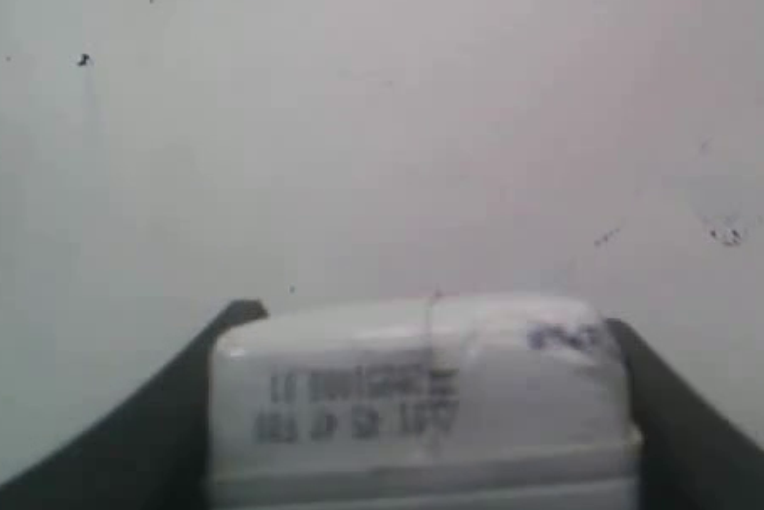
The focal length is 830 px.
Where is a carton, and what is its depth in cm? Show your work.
Position in the image: (424, 431)
Edges: (209, 442), (640, 442)
Size in pixels = 640 - 209 = 431 px
Actual size ≈ 4.3 cm
Depth = focal length * actual size / size in pixels = 830 * 4.3 / 431 = 8.3 cm
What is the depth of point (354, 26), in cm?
20.7
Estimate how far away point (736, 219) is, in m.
0.179
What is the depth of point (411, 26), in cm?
20.4
